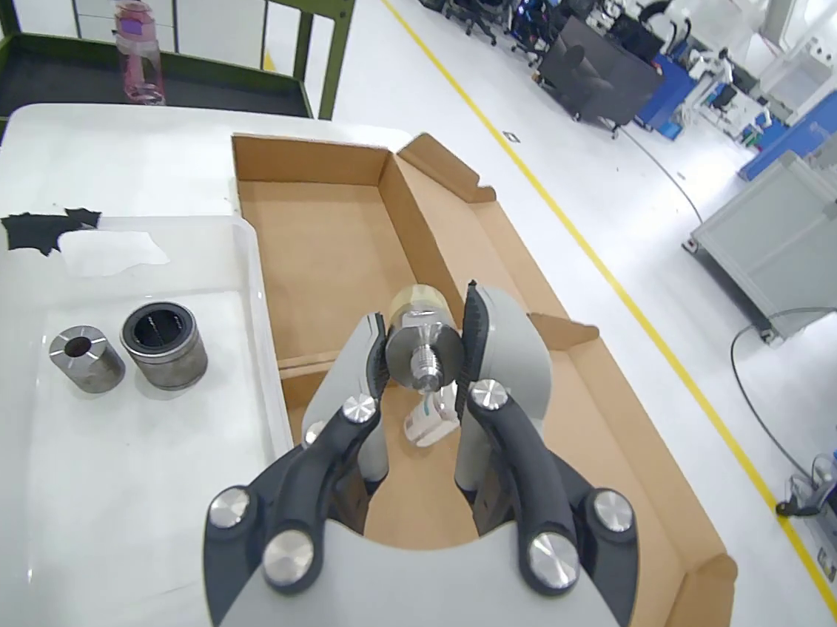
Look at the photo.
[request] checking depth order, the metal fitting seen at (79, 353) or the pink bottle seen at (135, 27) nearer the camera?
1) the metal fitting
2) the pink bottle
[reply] 1) the metal fitting
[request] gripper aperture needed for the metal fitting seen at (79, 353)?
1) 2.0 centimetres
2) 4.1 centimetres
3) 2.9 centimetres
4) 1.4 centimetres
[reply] 2) 4.1 centimetres
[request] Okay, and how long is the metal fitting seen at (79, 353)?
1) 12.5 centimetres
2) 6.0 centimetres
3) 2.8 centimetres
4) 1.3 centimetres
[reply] 2) 6.0 centimetres
